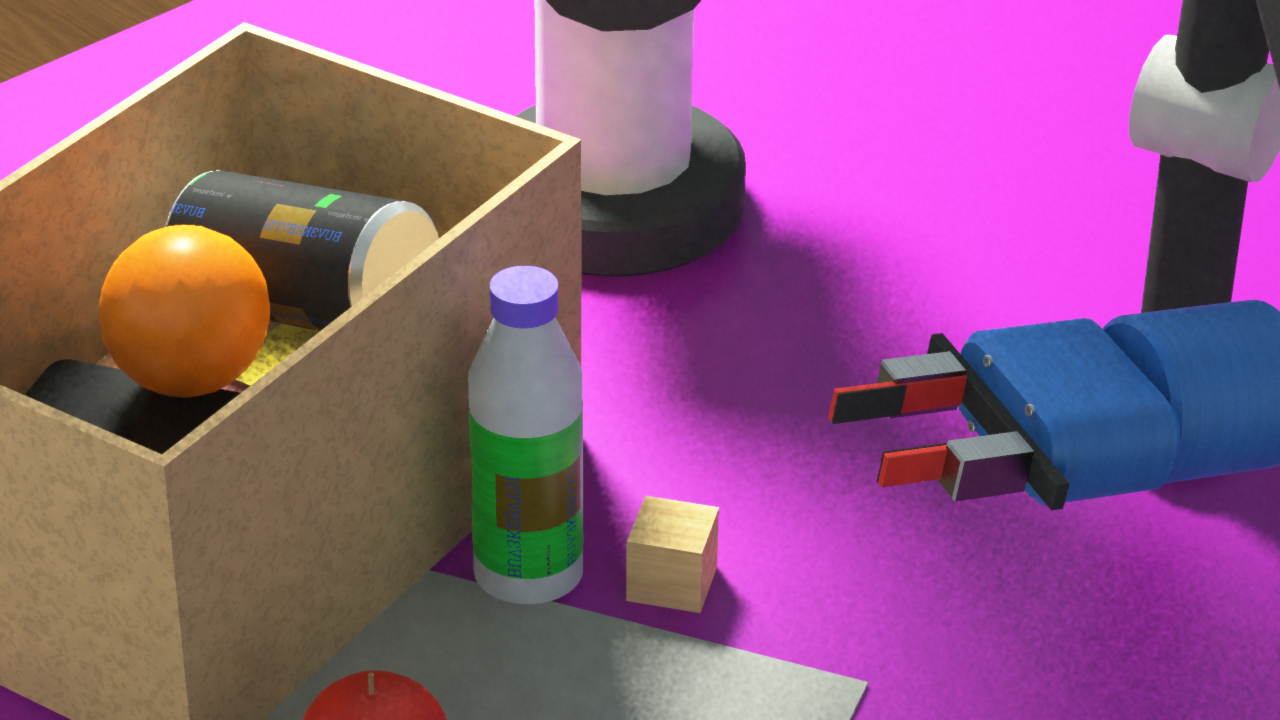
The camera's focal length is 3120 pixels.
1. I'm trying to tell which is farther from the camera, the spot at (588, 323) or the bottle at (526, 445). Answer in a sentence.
Looking at the spot at (588, 323) and the bottle at (526, 445), the one further back is the spot at (588, 323).
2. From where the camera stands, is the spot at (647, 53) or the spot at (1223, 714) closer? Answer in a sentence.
Of the spot at (647, 53) and the spot at (1223, 714), the camera is closer to the spot at (1223, 714).
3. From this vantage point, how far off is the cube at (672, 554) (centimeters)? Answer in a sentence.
The depth of the cube at (672, 554) is 142 centimeters.
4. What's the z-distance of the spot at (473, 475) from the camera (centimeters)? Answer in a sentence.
The spot at (473, 475) has a depth from the camera of 142 centimeters.
